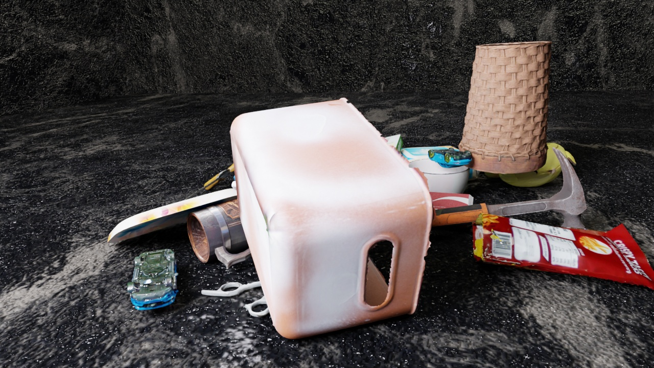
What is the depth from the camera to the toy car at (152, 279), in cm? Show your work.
Edges: (152, 251), (152, 309)
Physical span across the view ≈ 7.1 cm
Span in pixels = 309 − 251 = 58 px
Focal length ≈ 470 px
Depth = focal length × physical span / span in pixels = 470 × 7.1 / 58 = 57.5 cm
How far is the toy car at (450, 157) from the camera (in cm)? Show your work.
Edges: (429, 158), (472, 156)
Physical span across the view ≈ 7.7 cm
Span in pixels = √((472 − 429)² + (158 − 156)²) = 43 px
Depth = focal length × physical span / span in pixels = 470 × 7.7 / 43 = 84.2 cm
